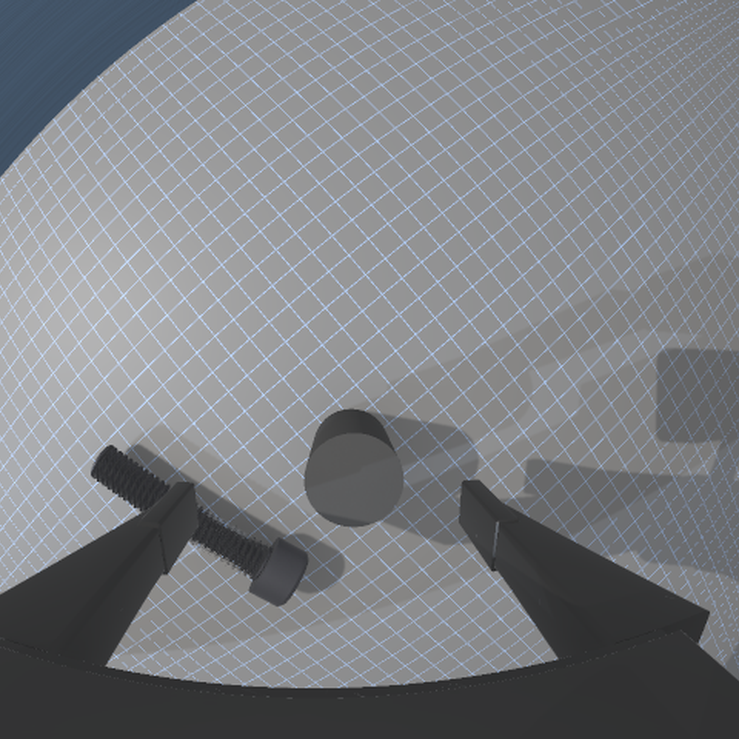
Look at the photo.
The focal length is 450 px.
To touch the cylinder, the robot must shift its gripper 0.9cm right, 1.2cm up and 0.6cm forward.
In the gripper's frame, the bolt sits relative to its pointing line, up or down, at 4.3cm down.
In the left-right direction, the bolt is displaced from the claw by 3.3cm left.
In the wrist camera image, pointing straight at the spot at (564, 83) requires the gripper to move up.
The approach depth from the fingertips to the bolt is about 3.8cm.
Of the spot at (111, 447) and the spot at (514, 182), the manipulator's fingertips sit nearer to the spot at (111, 447).
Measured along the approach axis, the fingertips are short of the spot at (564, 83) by 6.0cm.
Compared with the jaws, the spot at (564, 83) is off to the right.
